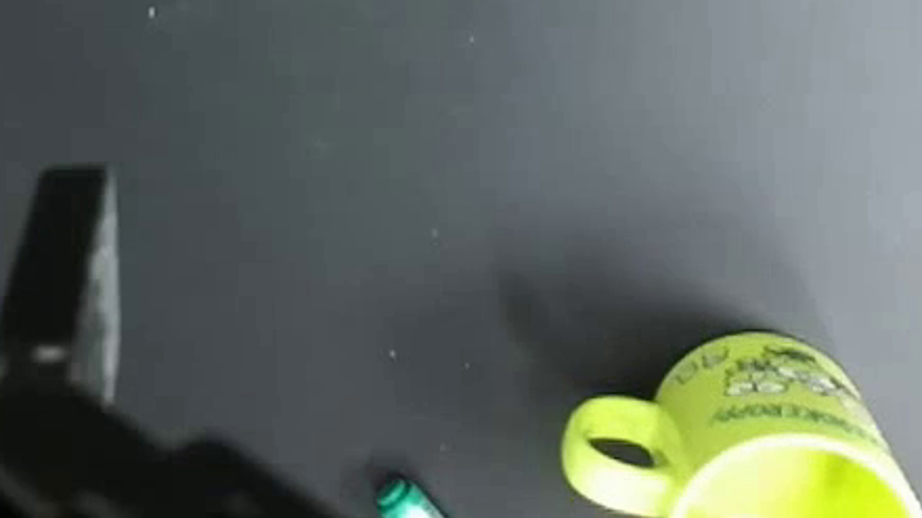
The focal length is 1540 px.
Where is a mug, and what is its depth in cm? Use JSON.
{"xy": [811, 498], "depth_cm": 58.0}
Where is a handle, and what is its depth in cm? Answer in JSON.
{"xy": [617, 418], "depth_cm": 58.6}
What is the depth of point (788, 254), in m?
0.600
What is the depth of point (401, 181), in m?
0.620
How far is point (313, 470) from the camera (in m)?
0.656
